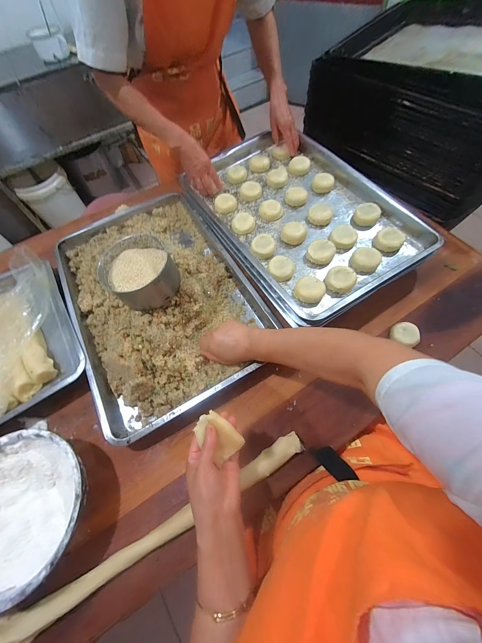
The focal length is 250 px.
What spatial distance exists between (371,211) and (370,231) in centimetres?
4.9

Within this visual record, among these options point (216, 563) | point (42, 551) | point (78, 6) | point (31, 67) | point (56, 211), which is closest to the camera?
point (216, 563)

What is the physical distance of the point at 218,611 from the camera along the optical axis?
0.922 ft

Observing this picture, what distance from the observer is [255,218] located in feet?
2.180

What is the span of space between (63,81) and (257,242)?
1367mm

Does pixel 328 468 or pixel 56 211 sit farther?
pixel 56 211

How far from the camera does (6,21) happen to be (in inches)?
48.50

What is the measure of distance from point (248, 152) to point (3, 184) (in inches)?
56.87

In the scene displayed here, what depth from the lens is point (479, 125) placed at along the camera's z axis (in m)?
0.553

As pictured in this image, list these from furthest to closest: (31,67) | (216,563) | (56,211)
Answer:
1. (56,211)
2. (31,67)
3. (216,563)

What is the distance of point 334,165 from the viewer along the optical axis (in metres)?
0.696

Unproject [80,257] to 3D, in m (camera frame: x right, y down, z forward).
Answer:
(-0.438, -0.174, 0.676)

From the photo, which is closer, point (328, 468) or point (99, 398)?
point (328, 468)

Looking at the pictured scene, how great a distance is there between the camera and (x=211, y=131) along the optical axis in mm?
853

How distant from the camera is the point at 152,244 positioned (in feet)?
1.703

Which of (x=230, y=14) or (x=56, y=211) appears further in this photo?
(x=56, y=211)

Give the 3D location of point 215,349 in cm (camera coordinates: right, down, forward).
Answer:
(-4.8, 5.3, 47.8)

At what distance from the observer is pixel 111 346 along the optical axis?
52.1cm

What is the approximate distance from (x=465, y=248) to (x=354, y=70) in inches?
23.68

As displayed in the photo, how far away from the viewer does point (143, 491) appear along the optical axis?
448 mm

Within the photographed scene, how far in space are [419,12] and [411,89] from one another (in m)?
0.466

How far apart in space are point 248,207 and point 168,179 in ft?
1.272

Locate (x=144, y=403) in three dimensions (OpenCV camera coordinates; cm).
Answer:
(-18.9, 16.1, 48.7)
